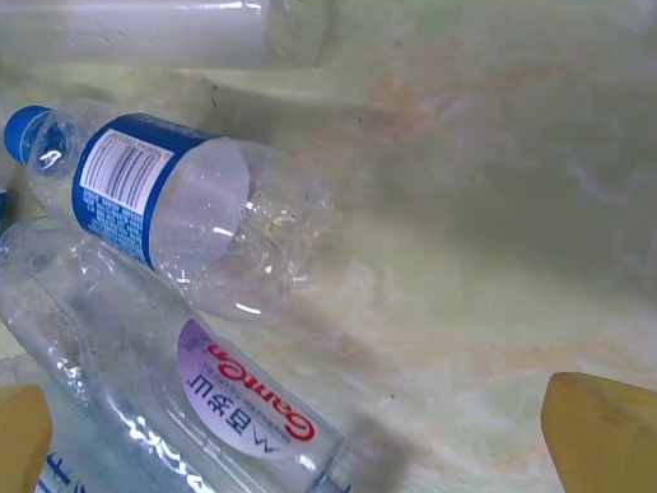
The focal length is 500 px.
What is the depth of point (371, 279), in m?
0.195
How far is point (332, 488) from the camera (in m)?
0.158
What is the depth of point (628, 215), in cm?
16.7
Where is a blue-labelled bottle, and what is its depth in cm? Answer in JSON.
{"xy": [220, 214], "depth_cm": 16.0}
